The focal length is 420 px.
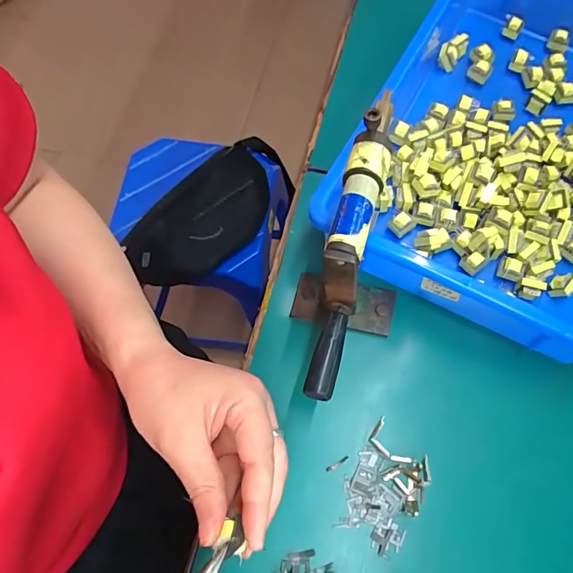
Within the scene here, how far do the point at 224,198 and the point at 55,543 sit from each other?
0.54 m

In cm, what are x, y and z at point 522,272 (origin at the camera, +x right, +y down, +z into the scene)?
(19.4, -1.1, 32.7)

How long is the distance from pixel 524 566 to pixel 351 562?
4.95 inches

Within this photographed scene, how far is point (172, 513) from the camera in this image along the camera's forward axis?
0.38 meters

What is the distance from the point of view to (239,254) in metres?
0.72

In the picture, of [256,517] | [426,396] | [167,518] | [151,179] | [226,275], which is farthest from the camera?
[151,179]

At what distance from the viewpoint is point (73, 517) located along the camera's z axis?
0.29 m

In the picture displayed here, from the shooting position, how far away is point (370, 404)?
302mm

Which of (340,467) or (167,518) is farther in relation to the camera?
(167,518)

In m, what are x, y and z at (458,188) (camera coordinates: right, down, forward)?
(0.147, -0.081, 0.354)

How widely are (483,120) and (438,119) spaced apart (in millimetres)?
41

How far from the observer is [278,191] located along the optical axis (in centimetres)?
84.4

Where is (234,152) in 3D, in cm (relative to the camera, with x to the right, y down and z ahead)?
(-7.9, -21.4, 74.8)

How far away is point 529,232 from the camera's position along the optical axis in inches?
13.09

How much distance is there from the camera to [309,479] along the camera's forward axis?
0.28 m

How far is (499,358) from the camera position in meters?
0.31

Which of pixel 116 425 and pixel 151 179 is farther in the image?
pixel 151 179

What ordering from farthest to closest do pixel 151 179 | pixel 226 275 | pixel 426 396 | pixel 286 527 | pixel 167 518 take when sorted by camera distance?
1. pixel 151 179
2. pixel 226 275
3. pixel 167 518
4. pixel 426 396
5. pixel 286 527

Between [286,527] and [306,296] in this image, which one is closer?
[286,527]

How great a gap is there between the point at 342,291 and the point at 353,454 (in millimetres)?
127

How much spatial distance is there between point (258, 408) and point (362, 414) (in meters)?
0.10

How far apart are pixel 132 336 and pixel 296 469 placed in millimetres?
144

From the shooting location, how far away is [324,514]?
27.4 centimetres
